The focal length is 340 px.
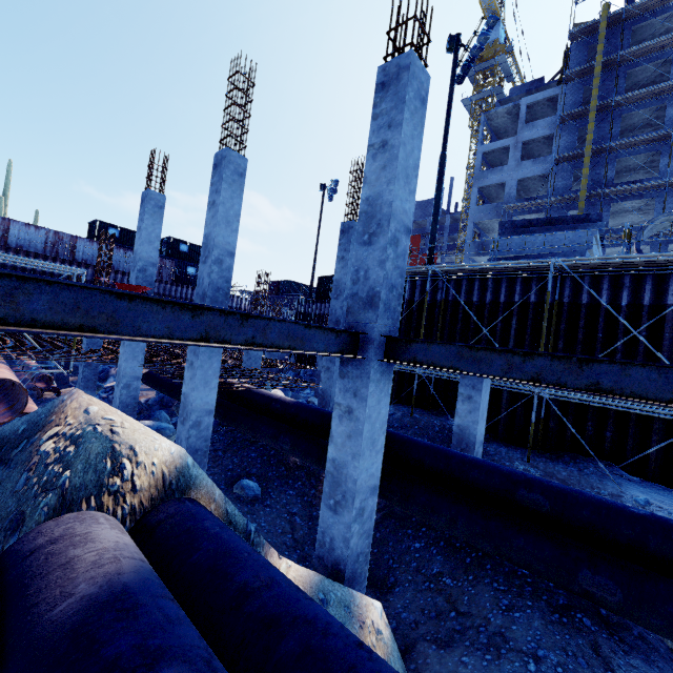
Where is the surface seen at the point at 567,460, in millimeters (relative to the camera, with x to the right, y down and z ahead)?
(7218, 3864, 10523)

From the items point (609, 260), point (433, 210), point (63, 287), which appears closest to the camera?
point (63, 287)

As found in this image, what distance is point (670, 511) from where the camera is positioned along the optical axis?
7543mm

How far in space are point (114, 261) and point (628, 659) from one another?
36231 mm

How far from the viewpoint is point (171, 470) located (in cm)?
416

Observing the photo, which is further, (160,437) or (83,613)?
(160,437)

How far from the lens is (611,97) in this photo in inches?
1205

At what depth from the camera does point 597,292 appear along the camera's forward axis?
10.9m

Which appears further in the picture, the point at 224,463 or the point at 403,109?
the point at 224,463

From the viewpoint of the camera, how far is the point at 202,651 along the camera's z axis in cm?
188

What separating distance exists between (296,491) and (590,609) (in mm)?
6672

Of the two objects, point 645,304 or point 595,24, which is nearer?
point 645,304

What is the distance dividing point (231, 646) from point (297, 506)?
7.08 meters

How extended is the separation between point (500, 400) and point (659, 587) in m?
8.48

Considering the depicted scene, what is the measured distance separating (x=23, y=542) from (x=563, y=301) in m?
13.6

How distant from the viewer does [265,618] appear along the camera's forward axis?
2.41 m

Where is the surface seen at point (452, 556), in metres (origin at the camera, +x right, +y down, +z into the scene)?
(2.20, 4.18, 6.38)

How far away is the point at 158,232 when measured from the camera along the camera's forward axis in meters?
11.8

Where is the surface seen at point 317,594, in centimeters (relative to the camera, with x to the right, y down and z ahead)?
(-25, 325, 424)

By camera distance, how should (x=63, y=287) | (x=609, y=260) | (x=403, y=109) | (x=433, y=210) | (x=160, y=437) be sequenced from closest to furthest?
(x=63, y=287)
(x=160, y=437)
(x=403, y=109)
(x=609, y=260)
(x=433, y=210)

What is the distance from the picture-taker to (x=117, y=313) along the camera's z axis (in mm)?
2623

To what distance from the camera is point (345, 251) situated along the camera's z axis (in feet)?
39.4

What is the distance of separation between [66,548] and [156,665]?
1.28 meters
